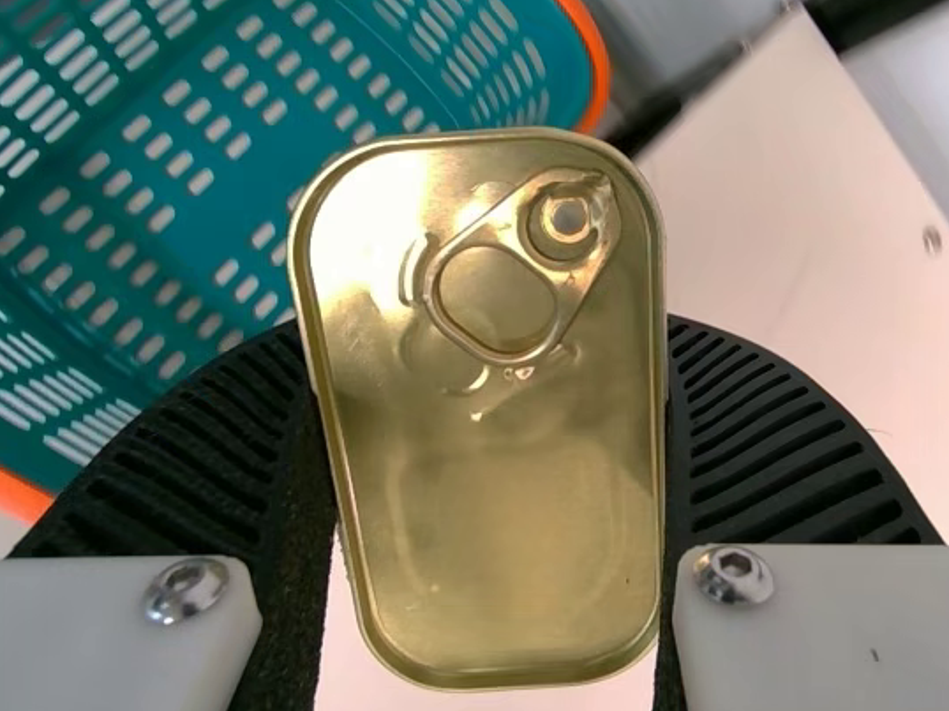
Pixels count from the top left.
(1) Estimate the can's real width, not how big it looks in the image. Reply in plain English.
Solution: 0.052 meters, roughly.
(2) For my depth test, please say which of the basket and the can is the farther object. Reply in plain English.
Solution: The basket is deeper.
